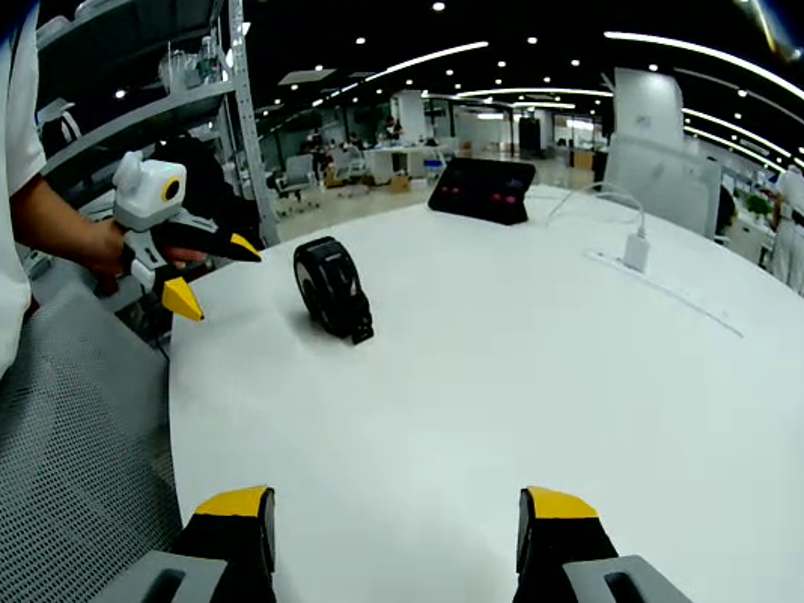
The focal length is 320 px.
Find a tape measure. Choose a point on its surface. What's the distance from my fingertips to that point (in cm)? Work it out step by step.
Where the fingertips would meet: pixel (405, 478), depth ~ 12.5 cm
Tape measure: pixel (330, 287), depth ~ 28.5 cm
Forward = object depth - fingertip depth = 28.5 - 12.5 = 16.0 cm
Right of the fingertips ~ -6.4 cm
Down from the fingertips ~ -10.2 cm
Distance = sqrt(forward**2 + right**2 + down**2) = sqrt(16.0**2 + (-6.4)**2 + (-10.2)**2) = 20.0 cm
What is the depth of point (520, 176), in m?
0.542
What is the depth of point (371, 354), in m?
0.280
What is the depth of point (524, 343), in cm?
26.4
